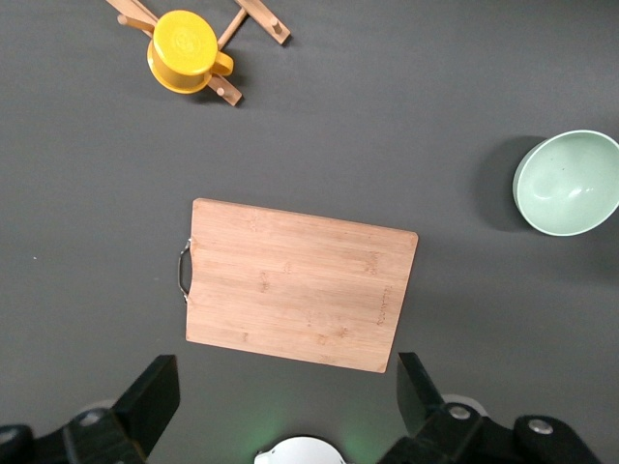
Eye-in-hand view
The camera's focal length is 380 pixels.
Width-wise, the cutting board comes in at 32.5 centimeters.
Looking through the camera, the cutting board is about 57.0 centimeters away.
